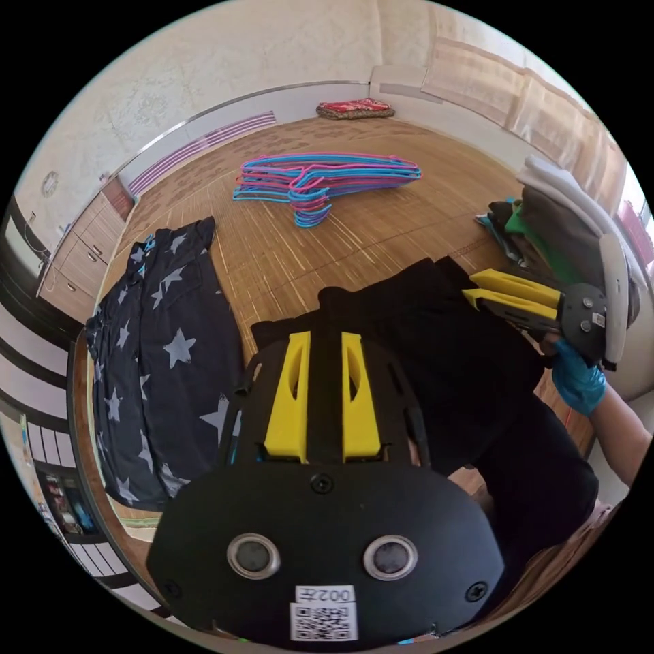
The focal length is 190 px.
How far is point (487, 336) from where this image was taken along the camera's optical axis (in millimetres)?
173

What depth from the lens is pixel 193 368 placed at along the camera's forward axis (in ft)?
0.733

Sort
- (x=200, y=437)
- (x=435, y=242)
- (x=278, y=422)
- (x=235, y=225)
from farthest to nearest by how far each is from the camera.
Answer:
(x=235, y=225)
(x=435, y=242)
(x=200, y=437)
(x=278, y=422)

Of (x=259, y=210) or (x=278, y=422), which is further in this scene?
(x=259, y=210)

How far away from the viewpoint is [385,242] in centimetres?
28.8

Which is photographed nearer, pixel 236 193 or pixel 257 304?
pixel 257 304

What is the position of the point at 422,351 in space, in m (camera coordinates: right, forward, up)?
(0.092, 0.177, -0.019)

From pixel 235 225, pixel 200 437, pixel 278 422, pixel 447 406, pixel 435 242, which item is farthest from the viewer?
pixel 235 225

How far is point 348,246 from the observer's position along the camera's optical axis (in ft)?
0.941

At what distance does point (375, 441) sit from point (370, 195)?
447 mm

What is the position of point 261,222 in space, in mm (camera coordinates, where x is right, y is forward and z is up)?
(-137, 334, 218)

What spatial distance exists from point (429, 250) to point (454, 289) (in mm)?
112

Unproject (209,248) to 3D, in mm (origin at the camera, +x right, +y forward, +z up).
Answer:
(-242, 322, 168)

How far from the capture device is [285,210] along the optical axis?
345mm

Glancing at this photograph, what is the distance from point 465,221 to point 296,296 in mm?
392

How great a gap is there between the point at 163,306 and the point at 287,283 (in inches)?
9.71

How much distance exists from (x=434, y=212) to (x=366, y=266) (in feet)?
0.763

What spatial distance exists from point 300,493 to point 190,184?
3.372 ft

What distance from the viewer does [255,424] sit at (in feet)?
0.220

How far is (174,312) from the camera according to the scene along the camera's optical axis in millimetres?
264

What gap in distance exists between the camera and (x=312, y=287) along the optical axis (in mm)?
259

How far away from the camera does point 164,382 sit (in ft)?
0.711

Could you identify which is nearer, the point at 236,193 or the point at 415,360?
the point at 415,360
